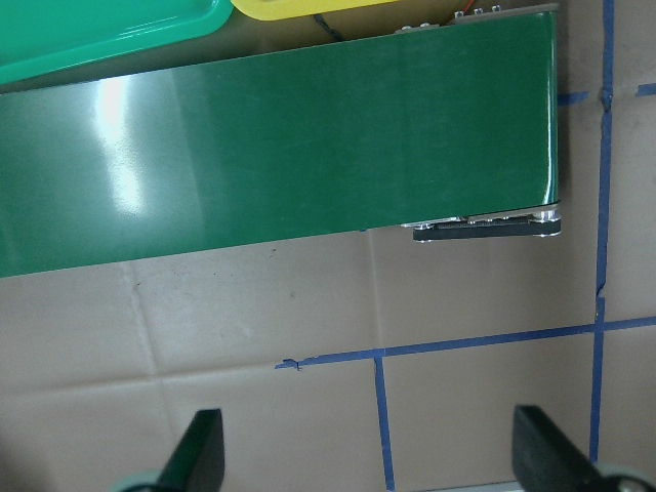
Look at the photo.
* **sensor-to-pixel x=26, y=451 distance:** 55.2 centimeters.
* **pixel x=200, y=135 distance from viewpoint:** 38.0 centimeters.
* **pixel x=161, y=319 observed depth:** 50.4 centimeters.
